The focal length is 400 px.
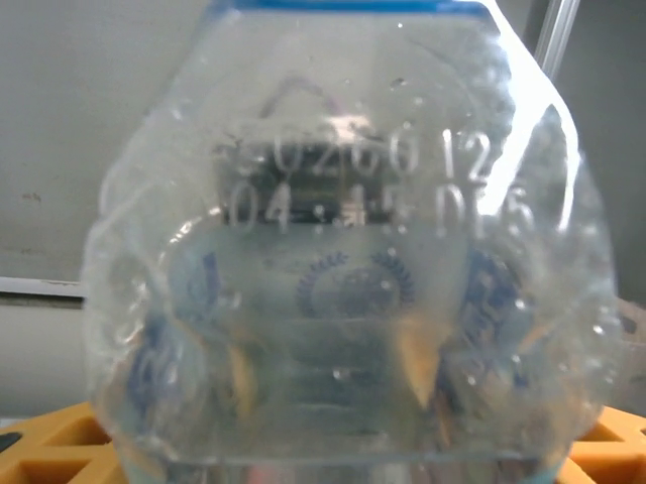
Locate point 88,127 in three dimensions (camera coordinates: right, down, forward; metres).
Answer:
(-0.375, -0.187, 0.642)

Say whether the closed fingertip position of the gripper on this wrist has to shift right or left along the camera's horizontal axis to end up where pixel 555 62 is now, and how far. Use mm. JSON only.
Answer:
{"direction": "right", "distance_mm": 393}

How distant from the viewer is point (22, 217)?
0.672 m

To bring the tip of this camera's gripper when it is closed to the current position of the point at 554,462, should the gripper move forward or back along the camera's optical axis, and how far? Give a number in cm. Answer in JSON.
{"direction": "back", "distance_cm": 3.8}

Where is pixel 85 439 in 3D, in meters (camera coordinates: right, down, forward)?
(-0.043, 0.036, 0.072)

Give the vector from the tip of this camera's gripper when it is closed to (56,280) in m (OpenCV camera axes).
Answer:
(-0.479, 0.035, 0.622)

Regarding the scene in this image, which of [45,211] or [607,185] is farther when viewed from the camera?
[607,185]

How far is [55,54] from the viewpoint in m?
0.603

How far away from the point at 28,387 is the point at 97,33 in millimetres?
687

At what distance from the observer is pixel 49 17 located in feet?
1.927

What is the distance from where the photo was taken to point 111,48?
0.610 meters

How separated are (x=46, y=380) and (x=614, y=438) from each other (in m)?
0.976

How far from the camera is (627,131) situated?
29.51 inches

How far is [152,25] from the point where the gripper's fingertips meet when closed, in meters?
0.683

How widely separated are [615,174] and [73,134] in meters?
0.997

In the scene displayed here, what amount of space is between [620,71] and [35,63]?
0.980m

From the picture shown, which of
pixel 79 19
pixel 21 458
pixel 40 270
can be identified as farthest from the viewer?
pixel 40 270

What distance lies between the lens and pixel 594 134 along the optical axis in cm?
74.1

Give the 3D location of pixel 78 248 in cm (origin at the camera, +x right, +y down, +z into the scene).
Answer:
(-42.8, 1.1, 70.2)

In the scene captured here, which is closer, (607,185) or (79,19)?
(79,19)

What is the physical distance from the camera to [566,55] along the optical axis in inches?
26.87

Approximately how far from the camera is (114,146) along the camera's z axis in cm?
65.6

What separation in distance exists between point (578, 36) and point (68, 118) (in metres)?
0.865

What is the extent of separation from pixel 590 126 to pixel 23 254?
105.6 centimetres

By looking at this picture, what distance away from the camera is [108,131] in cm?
64.8

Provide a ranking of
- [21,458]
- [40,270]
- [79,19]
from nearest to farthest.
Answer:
[21,458] < [79,19] < [40,270]

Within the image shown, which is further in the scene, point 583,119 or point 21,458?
point 583,119
